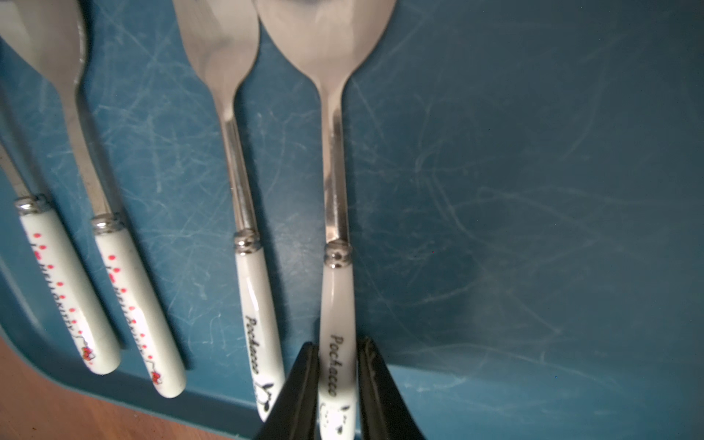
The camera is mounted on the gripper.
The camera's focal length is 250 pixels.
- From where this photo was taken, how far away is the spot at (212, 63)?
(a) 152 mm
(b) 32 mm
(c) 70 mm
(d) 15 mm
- c
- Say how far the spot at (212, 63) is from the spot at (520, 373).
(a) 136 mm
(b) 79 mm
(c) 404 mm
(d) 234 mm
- a
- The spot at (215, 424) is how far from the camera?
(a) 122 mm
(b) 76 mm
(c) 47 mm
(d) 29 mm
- a
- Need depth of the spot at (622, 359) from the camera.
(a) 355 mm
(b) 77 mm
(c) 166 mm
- b
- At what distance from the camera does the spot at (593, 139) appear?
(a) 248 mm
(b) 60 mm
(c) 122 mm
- b
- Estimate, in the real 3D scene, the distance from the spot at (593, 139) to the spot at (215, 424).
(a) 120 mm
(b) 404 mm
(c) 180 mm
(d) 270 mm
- c
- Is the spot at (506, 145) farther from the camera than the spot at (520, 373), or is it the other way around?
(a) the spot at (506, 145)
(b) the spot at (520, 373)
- b
